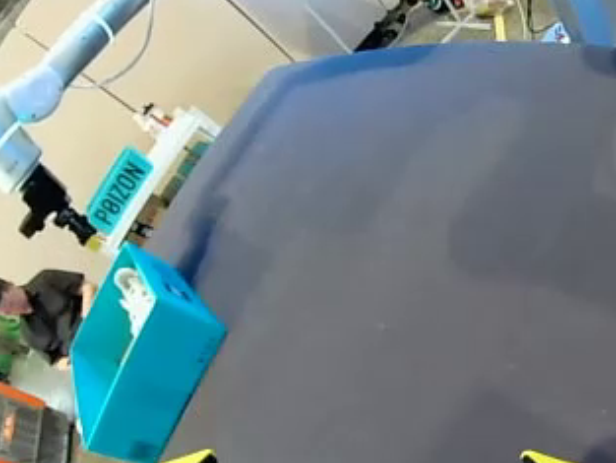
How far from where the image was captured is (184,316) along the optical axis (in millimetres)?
617

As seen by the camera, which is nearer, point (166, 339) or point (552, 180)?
point (552, 180)

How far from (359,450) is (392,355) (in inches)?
4.30

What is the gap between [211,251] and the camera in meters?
0.855

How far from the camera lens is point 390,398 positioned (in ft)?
1.309

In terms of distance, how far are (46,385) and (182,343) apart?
14.575 ft

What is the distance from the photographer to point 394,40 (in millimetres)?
2579

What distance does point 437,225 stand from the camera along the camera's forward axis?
1.579 feet

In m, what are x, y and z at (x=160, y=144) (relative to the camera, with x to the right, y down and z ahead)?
(-0.768, -0.464, 2.043)

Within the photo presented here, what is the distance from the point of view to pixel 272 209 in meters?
0.769

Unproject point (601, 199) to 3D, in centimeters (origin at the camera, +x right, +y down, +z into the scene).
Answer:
(29.4, -4.4, 34.8)

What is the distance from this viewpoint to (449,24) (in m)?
2.250

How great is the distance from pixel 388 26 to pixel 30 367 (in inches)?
203.29

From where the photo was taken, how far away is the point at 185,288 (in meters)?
0.792

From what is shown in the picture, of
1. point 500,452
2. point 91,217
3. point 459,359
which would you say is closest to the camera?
point 500,452

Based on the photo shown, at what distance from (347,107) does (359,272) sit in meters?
0.397

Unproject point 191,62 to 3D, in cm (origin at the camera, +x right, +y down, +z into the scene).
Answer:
(-68.6, -98.7, 220.8)

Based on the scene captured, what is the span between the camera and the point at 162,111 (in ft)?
7.456

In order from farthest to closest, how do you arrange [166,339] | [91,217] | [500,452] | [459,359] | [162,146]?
[162,146] > [91,217] > [166,339] > [459,359] > [500,452]

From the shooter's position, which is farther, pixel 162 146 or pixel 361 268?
pixel 162 146

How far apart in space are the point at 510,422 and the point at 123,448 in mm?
606

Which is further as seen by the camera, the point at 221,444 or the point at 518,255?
the point at 221,444

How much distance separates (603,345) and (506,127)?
31.5 centimetres
